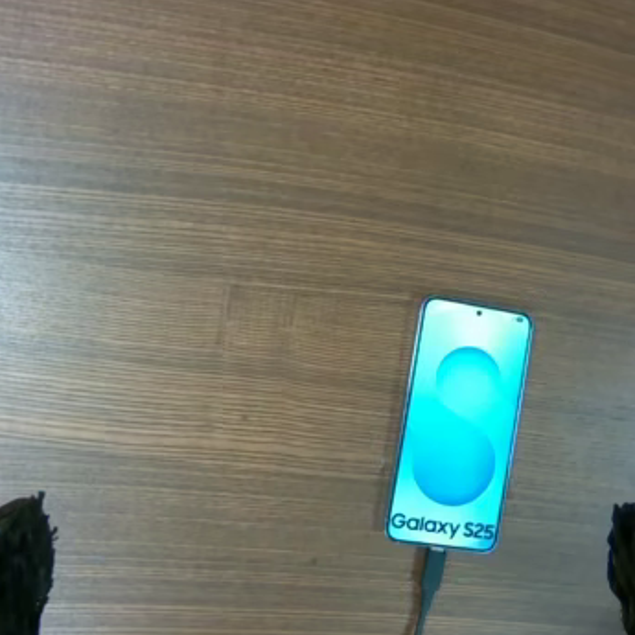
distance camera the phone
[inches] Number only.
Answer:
14.0
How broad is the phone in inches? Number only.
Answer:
2.7
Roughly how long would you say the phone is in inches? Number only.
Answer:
5.7
